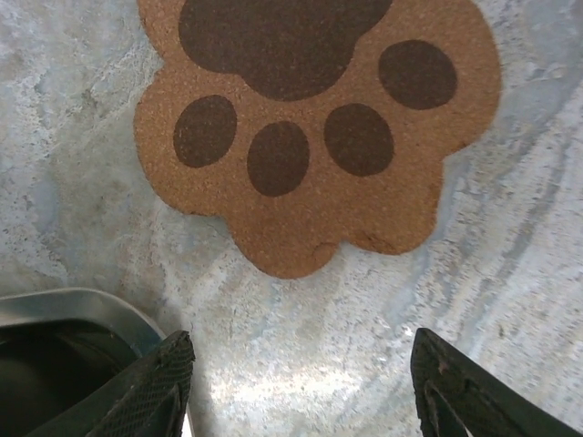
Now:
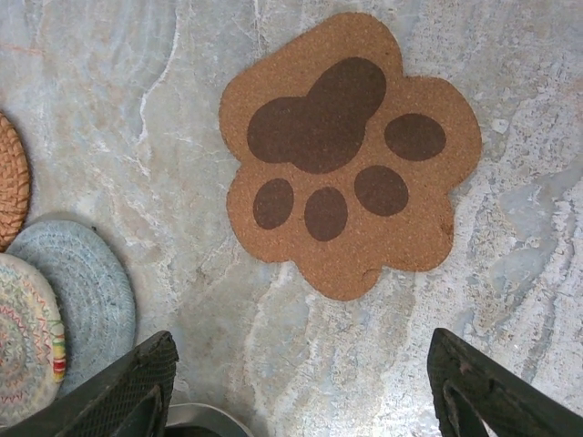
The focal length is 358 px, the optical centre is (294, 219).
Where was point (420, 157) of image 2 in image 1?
moved
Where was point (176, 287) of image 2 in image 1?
[48, 120]
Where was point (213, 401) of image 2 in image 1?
[103, 290]
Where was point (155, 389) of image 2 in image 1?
on the gripper
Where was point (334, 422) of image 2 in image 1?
[274, 310]
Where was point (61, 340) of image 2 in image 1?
out of view
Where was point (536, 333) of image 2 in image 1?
[538, 189]
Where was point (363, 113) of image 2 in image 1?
moved
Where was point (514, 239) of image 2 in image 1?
[531, 65]
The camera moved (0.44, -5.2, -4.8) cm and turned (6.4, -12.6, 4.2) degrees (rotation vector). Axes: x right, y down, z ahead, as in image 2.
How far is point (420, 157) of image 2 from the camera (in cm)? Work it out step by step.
Match in image 1: it moved, so can't triangulate
Depth ≈ 15.0 cm
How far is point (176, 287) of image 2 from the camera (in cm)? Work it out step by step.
Match in image 1: (48, 120)
Lens distortion: small
With the camera's turn undone = (48, 120) rotated by (-6.4, 12.6, -4.2) degrees = (149, 184)
Shift in y = 184 - 287 = -103 px
Pixels from centre = 184 - 219 = -35 px
Depth = (focal length × move down - pixels from centre × move ahead) / shift = (358 × (-5.2) - (-35) × (-4.8)) / (-103) = (-1861.6 - 168) / (-103) = -2029.6 / (-103) = 19.7 cm
